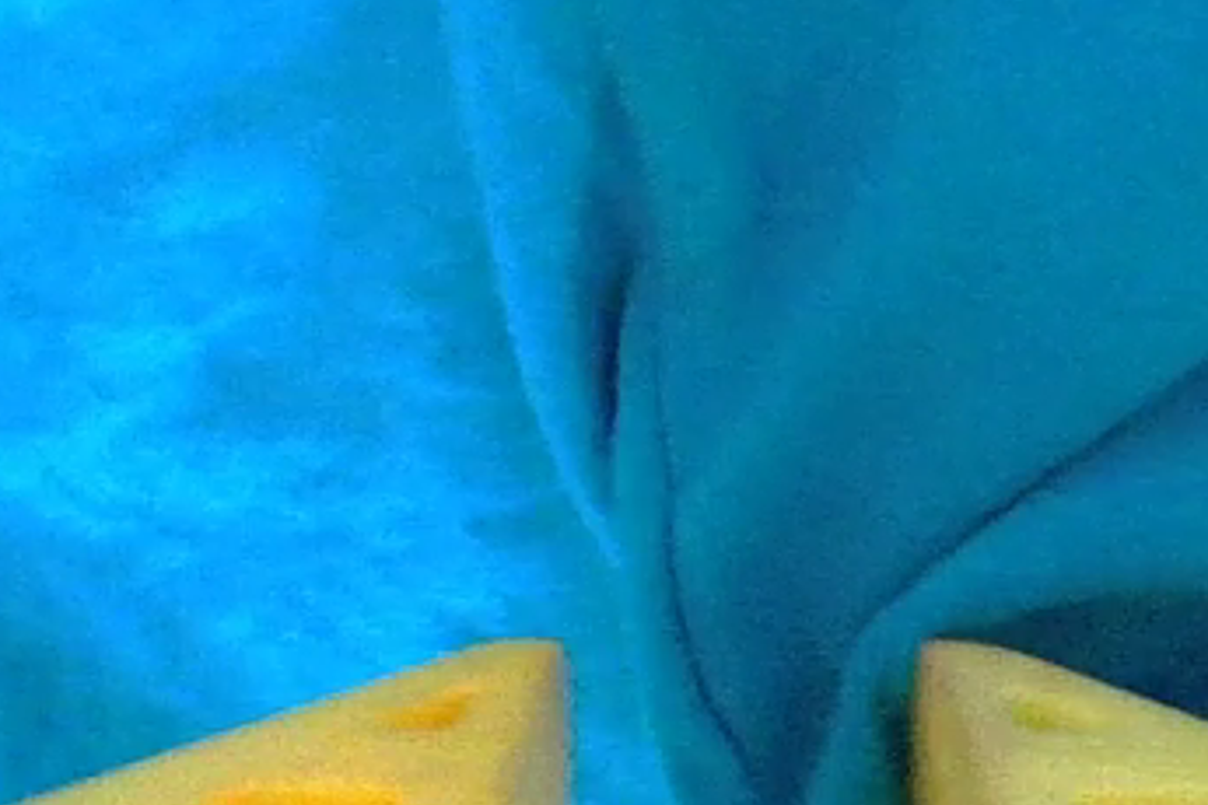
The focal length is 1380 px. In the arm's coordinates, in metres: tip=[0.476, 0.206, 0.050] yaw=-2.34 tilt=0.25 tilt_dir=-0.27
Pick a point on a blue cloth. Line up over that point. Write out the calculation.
Blue cloth: pixel (1006, 8)
Spot straight below the gripper: (753, 667)
Error right in the image: about 0.016 m
Error up in the image: about 0.046 m
Image right, in the arm's axes = (cos(yaw), sin(yaw)) = (cos(-2.34), sin(-2.34)) = (-0.696, -0.718)
Image up, in the arm's axes = (-sin(yaw), cos(yaw)) = (0.718, -0.696)
Move = error right * image right + error up * image up = 0.016 * (-0.696, -0.718) + 0.046 * (0.718, -0.696) = (0.022, -0.044) m
Goal = tip + move = (0.476, 0.206) + (0.022, -0.044) = (0.498, 0.162) m
Distance to move = sqrt(0.022^2 + (-0.044)^2) = 0.049 m
Lined up already (within 0.02 m)? 0.049 >= 0.02, so no
